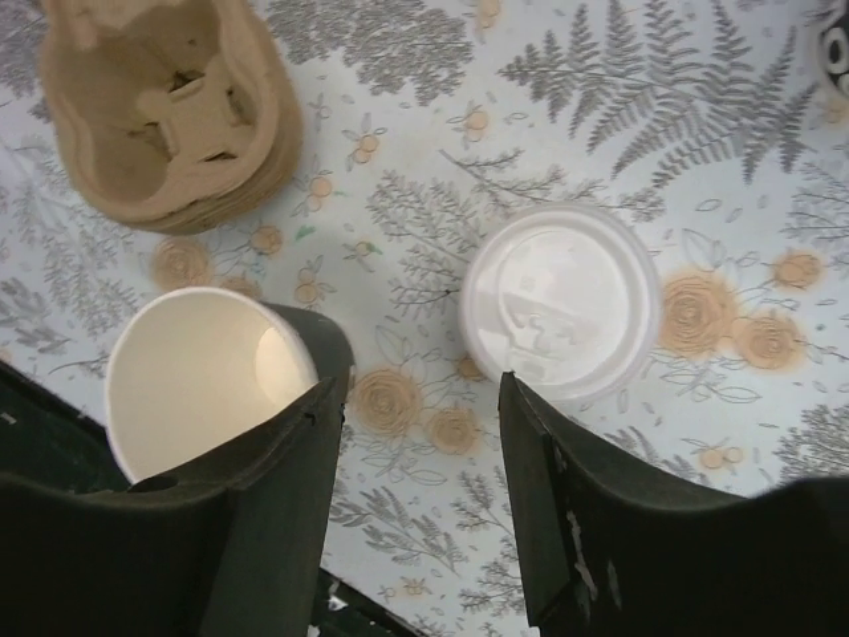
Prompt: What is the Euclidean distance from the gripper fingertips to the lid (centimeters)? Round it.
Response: around 12 cm

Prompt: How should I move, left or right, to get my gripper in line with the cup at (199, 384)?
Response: left

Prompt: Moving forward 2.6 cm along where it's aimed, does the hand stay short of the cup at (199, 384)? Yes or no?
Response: yes

